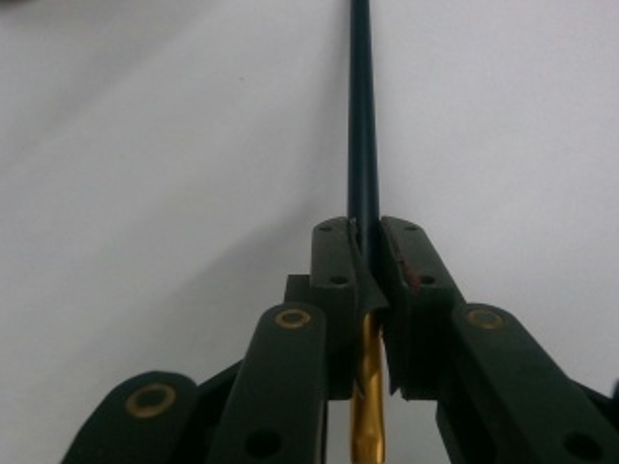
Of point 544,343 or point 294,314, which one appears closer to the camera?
point 294,314

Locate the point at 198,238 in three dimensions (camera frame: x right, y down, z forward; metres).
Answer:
(-0.033, 0.002, 0.127)

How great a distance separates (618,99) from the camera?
0.446ft

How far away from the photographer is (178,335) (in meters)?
0.126

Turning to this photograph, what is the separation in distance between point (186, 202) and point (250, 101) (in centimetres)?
3.7

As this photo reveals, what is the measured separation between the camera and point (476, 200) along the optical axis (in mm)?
132

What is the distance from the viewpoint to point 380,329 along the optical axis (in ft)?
0.287

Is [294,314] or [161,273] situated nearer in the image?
[294,314]

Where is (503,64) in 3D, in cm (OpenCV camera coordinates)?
(6.4, -5.5, 13.4)

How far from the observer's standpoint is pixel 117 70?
12.8 cm

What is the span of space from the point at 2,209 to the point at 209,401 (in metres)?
0.103

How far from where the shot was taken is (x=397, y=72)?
133mm

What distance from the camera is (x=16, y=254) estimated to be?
0.408 ft

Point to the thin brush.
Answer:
(362, 145)

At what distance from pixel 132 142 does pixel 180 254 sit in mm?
37

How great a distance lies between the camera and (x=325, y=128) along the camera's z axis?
0.131 meters

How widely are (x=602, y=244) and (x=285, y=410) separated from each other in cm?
13.0
